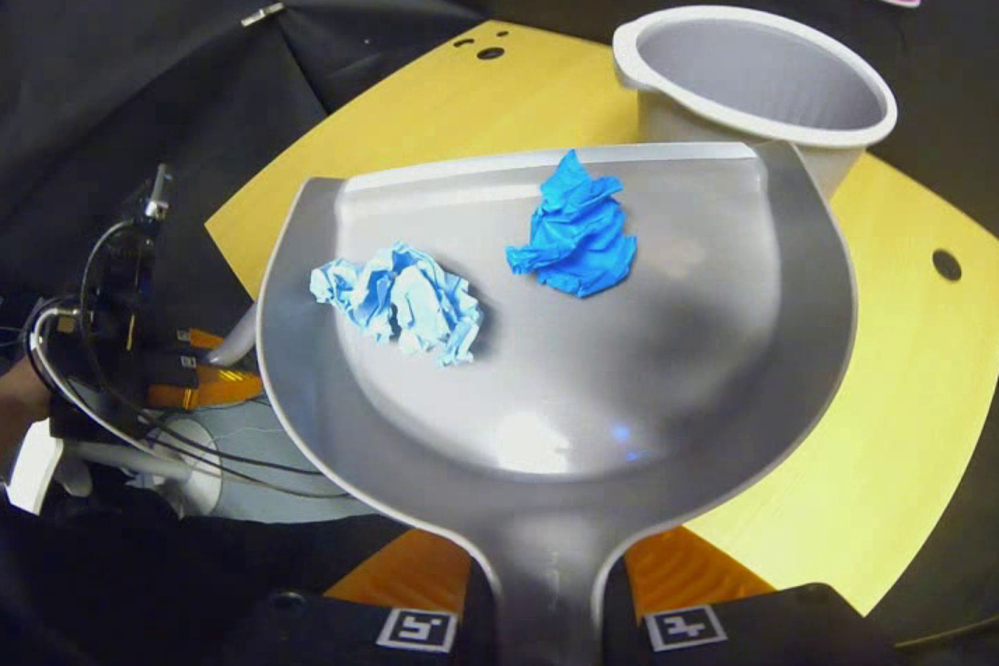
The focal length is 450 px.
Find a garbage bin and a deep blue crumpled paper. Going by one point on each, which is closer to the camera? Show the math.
Garbage bin: at (755, 82), depth ≈ 32.4 cm
Deep blue crumpled paper: at (576, 229), depth ≈ 16.6 cm
Comparison: 16.6 < 32.4
Answer: deep blue crumpled paper
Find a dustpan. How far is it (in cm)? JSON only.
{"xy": [558, 351], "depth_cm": 16.3}
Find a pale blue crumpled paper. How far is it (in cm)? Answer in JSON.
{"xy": [400, 300], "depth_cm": 16.7}
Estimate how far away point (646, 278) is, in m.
0.168
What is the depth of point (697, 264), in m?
0.166
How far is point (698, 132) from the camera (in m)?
0.246
